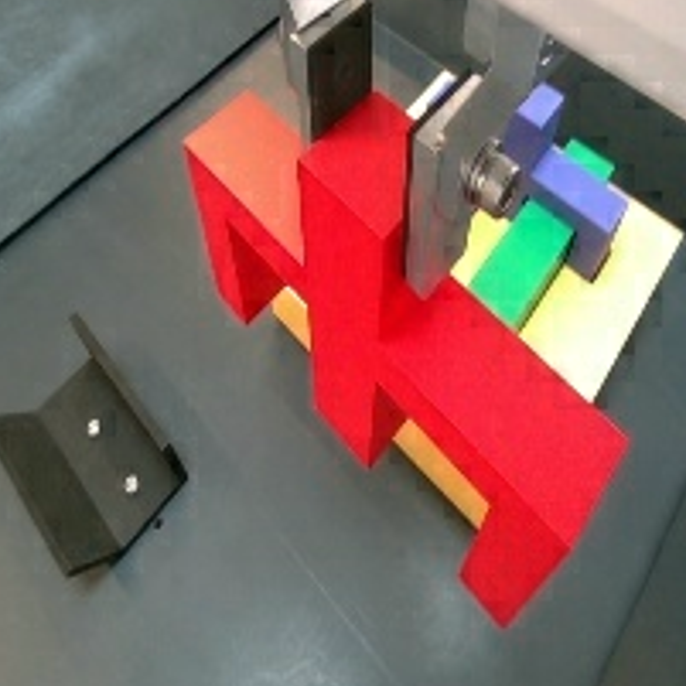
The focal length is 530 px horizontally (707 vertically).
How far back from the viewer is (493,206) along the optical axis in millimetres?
115

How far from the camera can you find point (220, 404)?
420mm

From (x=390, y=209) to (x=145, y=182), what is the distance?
447mm

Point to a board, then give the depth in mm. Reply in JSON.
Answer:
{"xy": [653, 261], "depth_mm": 391}

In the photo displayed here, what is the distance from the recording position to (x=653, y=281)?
38.4 cm

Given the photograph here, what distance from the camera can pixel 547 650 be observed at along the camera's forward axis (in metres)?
0.339

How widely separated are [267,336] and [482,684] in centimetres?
24.8

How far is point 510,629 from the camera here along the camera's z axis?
345 millimetres

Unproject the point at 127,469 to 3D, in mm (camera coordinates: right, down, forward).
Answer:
(-159, 70, 398)

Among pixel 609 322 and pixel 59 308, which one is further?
pixel 59 308

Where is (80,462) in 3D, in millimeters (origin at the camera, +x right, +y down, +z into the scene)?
(-196, 67, 400)

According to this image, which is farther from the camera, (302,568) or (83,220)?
(83,220)

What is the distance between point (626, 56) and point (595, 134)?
19.03 inches

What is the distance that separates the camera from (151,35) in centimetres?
54.5

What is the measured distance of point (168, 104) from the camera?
0.555m

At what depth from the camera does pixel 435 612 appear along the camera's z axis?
1.154ft

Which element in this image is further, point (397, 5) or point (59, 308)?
point (397, 5)

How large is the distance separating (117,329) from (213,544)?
170 millimetres
